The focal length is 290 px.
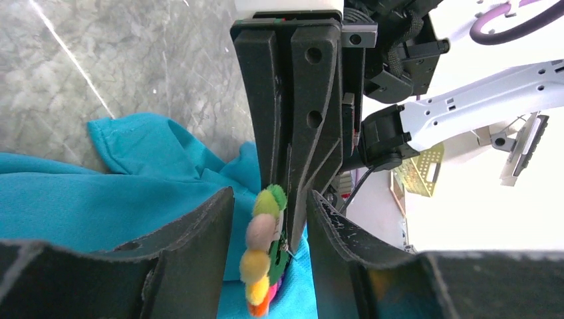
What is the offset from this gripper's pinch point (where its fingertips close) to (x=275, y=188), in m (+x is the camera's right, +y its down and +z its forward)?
(0.003, -0.002, 0.011)

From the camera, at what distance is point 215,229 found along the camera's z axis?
11.0 cm

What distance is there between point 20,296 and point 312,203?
0.333 ft

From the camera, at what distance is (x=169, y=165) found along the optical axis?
0.23m

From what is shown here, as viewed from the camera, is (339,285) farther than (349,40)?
No

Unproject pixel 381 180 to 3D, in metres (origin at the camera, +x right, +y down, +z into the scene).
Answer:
(0.274, 0.052, 0.785)

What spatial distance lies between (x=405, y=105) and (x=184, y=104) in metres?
0.31

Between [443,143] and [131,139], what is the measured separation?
113.0cm

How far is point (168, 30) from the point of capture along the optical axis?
0.936 feet

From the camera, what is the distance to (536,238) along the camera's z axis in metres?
1.41

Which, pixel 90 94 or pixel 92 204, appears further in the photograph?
pixel 90 94

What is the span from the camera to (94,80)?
0.21m

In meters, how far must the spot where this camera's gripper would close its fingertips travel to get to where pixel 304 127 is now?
0.04

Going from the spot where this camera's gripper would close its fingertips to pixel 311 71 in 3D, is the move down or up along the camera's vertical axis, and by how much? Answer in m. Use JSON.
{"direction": "up", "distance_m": 0.061}

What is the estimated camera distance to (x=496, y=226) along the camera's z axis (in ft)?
4.82

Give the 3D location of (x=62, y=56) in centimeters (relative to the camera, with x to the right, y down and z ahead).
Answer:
(-15.4, -7.3, 19.9)

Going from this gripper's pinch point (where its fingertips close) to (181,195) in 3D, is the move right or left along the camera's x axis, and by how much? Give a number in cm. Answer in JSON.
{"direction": "left", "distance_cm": 6.5}

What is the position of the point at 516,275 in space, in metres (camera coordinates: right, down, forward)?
(0.026, 0.013, 0.032)

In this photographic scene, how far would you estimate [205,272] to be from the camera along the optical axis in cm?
9.7

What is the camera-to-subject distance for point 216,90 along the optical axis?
0.32m

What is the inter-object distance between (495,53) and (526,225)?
158.5 cm

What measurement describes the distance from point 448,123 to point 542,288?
1.322 ft

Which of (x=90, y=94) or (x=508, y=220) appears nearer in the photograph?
(x=90, y=94)

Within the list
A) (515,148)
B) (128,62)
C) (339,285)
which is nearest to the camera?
(339,285)

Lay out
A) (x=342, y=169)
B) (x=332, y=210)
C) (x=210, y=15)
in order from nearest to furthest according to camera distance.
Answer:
(x=332, y=210), (x=210, y=15), (x=342, y=169)

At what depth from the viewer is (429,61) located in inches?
9.42

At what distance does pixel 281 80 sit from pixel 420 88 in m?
0.18
